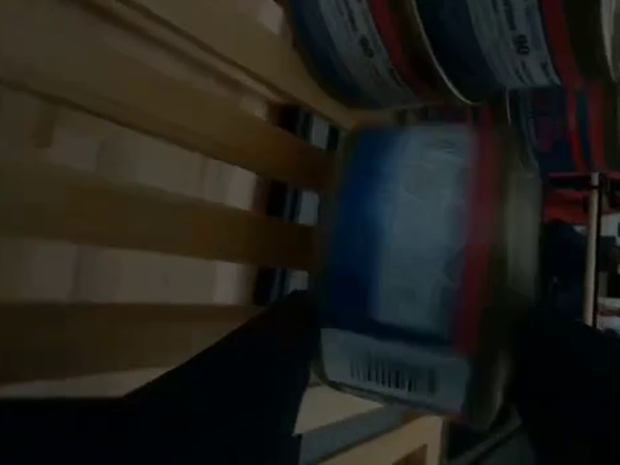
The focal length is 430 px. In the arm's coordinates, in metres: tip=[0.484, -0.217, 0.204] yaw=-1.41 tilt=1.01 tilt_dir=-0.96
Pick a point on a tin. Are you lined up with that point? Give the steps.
Tin: at (419, 276)
Spot straight below the gripper: (291, 291)
Gap right in the picture ≈ -0.022 m (measured in the arm's xy plane; from this camera angle, the point appears right of the landing spot)
Gap up in the picture ≈ 0.009 m
Picture right, in the arm's axes = (cos(yaw), sin(yaw)) = (cos(-1.41), sin(-1.41)) = (0.160, -0.987)
Picture up, in the arm's axes = (-sin(yaw), cos(yaw)) = (0.987, 0.160)
Move = gap right × picture right + gap up × picture up = -0.022 × (0.160, -0.987) + 0.009 × (0.987, 0.160) = (0.005, 0.023) m
Goal = tip + move = (0.484, -0.217) + (0.005, 0.023) = (0.489, -0.194) m
Length of the move = √(0.005² + 0.023²) = 0.024 m
Lined up (within 0.02 m)? 0.024 ≥ 0.02, so no
